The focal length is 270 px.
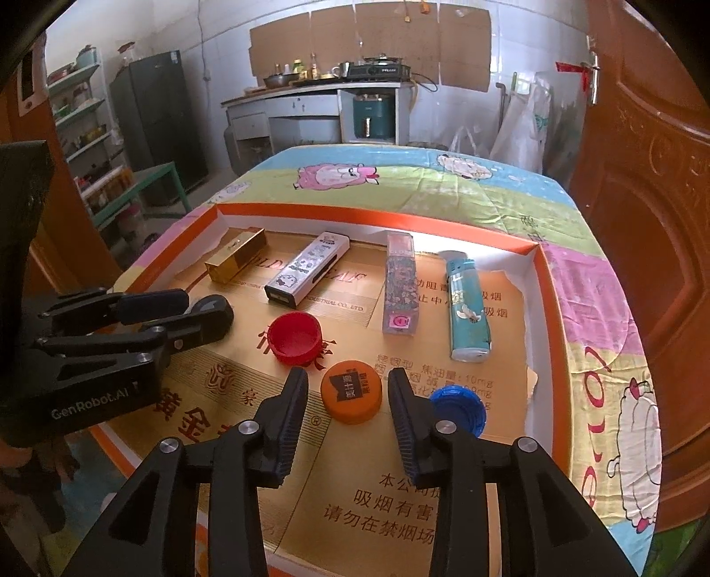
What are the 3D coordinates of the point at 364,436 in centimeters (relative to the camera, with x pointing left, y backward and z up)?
(-0.7, -12.1, -6.4)

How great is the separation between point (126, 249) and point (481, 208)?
2055 mm

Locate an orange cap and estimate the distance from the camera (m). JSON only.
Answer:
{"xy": [351, 391], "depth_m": 0.123}

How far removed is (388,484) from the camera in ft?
0.345

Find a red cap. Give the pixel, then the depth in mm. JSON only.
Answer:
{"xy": [295, 340], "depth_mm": 153}

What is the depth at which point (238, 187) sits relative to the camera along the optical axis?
361 millimetres

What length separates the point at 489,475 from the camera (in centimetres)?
6.2

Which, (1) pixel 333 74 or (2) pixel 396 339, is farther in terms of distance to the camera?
(1) pixel 333 74

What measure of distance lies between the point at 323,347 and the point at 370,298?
0.157ft

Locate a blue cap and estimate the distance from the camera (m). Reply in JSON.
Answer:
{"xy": [459, 409], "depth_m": 0.118}

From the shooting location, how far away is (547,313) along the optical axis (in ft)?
0.447

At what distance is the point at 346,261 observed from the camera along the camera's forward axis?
0.210m

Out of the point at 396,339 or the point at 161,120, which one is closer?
the point at 396,339

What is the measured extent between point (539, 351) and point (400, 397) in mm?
100

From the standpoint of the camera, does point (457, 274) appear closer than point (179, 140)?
Yes

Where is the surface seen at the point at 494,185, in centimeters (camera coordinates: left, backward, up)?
(-19.8, -31.5, 16.3)

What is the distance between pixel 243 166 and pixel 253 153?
157mm

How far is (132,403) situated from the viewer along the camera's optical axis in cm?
7.2

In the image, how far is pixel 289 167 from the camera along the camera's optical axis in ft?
1.296

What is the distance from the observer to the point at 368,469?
111 millimetres
